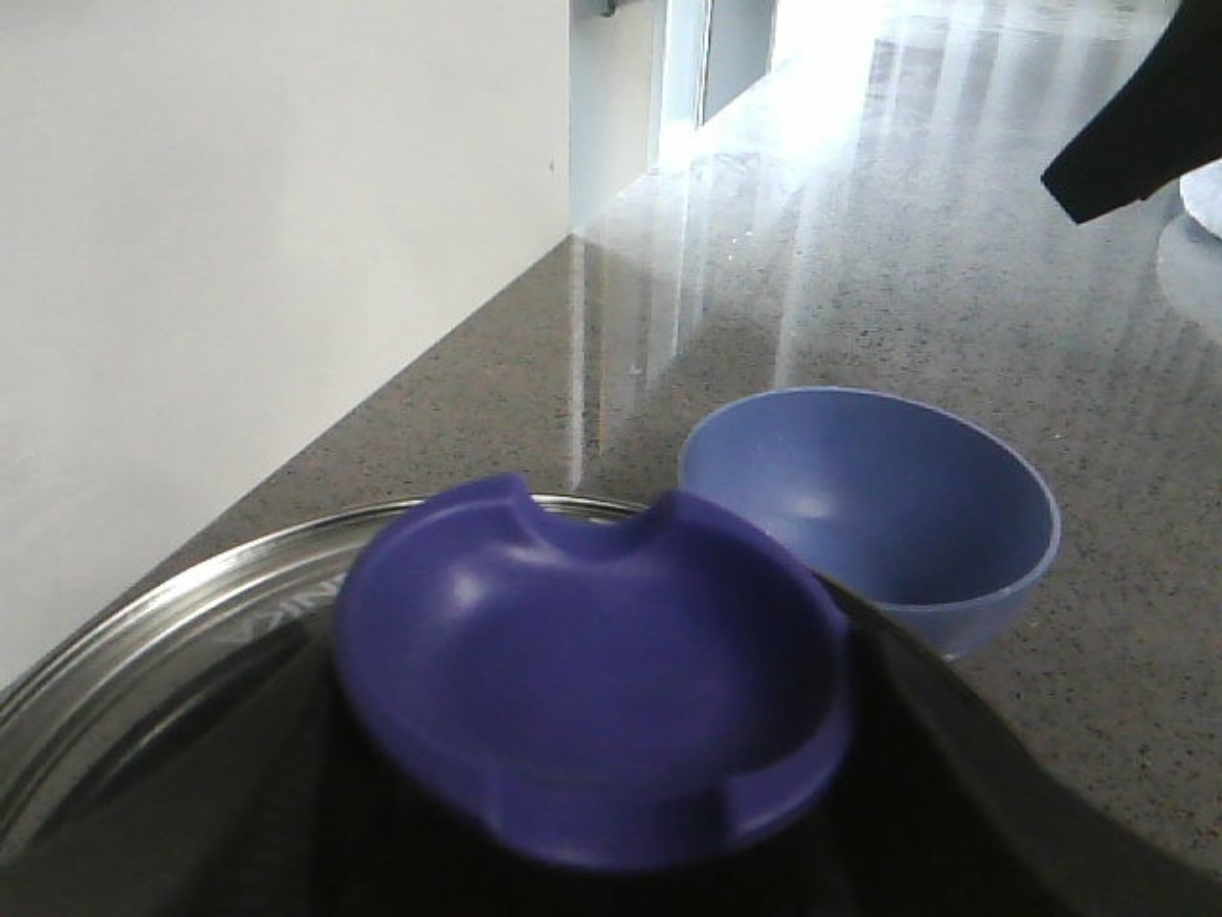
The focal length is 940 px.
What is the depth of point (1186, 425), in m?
0.554
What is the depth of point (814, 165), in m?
0.945
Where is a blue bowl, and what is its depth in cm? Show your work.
Position in the image: (621, 692)
Edge pixels: (337, 651), (848, 702)
Size in pixels = sqrt((848 - 337)^2 + (702 - 651)^2) = 514 px
Actual size ≈ 5.6 cm
Depth = focal length * actual size / size in pixels = 940 * 5.6 / 514 = 10.2 cm
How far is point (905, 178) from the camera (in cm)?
92.0
